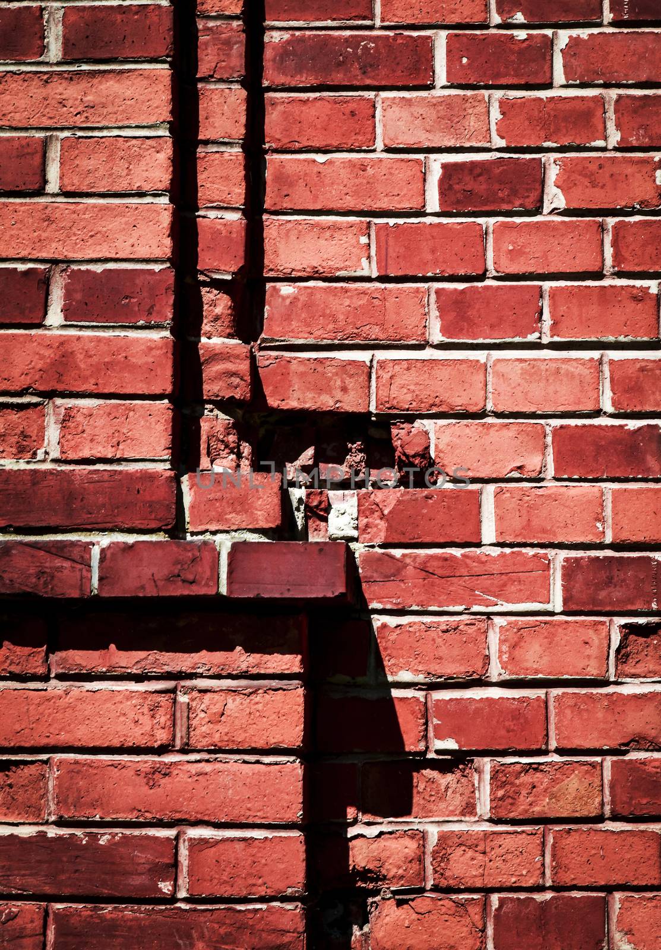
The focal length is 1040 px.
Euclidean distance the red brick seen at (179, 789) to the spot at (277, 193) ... 593 mm
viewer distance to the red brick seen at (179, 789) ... 951 mm
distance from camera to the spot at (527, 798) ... 1014 mm
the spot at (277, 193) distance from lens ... 1060 mm
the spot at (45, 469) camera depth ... 970 mm
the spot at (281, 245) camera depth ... 1057 mm
